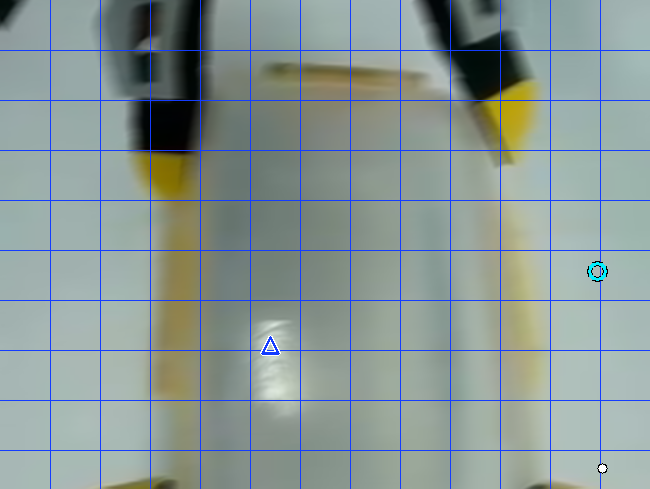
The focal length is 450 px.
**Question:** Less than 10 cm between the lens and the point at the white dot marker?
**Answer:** No

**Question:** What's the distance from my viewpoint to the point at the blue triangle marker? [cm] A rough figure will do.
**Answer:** 18

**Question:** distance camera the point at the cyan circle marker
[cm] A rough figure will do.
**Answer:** 23

